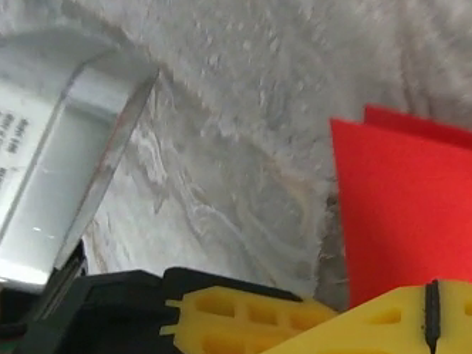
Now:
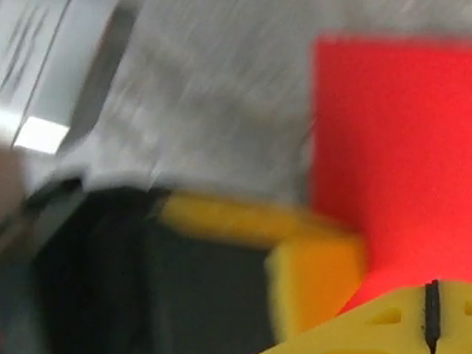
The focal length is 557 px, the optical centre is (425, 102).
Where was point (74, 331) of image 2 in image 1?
out of view
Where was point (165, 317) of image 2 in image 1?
out of view
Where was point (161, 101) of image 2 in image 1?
[166, 143]
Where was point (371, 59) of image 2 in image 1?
[438, 158]
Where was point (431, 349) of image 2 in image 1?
on the gripper
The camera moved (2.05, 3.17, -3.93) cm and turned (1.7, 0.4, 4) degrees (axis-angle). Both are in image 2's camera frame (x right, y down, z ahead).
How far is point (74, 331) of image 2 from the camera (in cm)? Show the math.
Same point in image 1: out of view, so can't triangulate
Depth by eye ≈ 13.4 cm
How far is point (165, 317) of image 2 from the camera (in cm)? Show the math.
Same point in image 1: out of view, so can't triangulate
Depth by eye ≈ 14.6 cm
